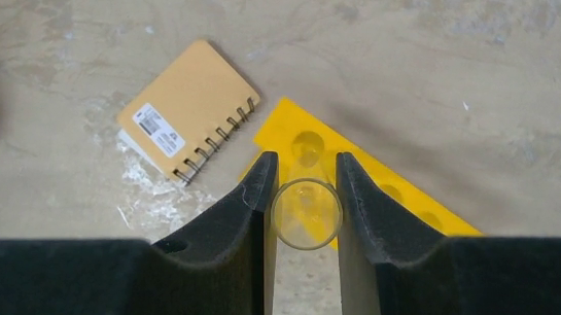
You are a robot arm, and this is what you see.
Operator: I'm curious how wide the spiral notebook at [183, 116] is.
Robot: Approximately 10.7 centimeters.
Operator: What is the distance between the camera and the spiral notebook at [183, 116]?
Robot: Approximately 38.8 centimeters.
